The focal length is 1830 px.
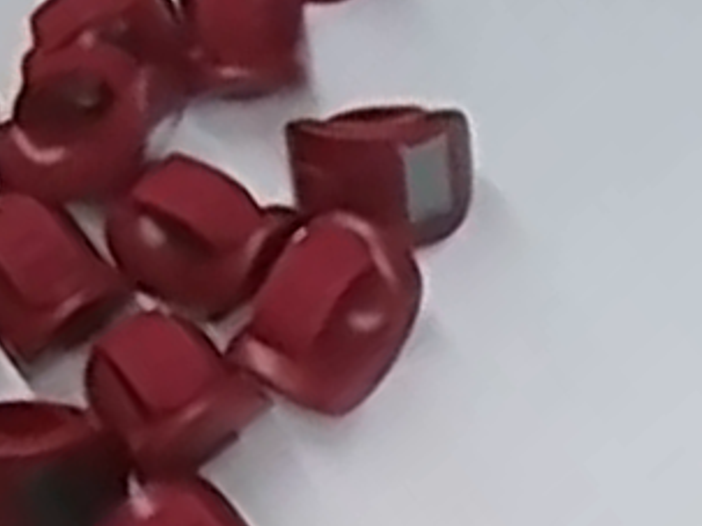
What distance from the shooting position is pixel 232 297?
381 millimetres

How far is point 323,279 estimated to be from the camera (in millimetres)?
367

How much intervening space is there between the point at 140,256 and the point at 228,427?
0.055 meters

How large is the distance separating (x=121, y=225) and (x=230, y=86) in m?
0.046

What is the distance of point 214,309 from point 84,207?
4.0 cm

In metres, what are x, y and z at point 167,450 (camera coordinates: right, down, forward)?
(-0.035, 0.036, 0.358)

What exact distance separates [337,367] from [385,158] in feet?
0.150

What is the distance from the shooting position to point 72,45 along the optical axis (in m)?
0.417

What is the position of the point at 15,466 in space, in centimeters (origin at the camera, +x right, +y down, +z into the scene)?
(-6.5, 4.0, 36.0)

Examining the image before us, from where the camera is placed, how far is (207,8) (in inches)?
16.56

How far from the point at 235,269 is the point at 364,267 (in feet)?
0.088

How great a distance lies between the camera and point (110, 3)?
417 millimetres

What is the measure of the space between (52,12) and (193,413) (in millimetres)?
113

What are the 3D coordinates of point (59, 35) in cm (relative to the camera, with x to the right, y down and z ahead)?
(-6.6, -5.2, 41.8)

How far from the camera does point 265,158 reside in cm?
43.6

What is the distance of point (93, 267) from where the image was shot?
39.3 centimetres

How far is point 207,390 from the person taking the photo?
1.184ft

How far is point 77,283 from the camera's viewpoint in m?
0.387
